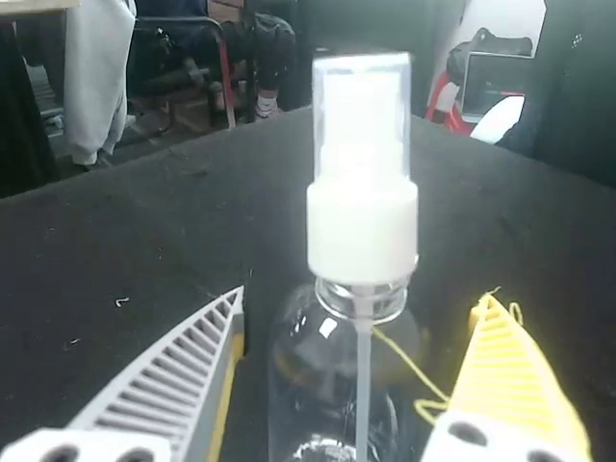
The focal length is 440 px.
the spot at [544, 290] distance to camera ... 26 cm
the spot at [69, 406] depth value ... 19 cm
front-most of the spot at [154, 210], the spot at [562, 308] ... The spot at [562, 308]
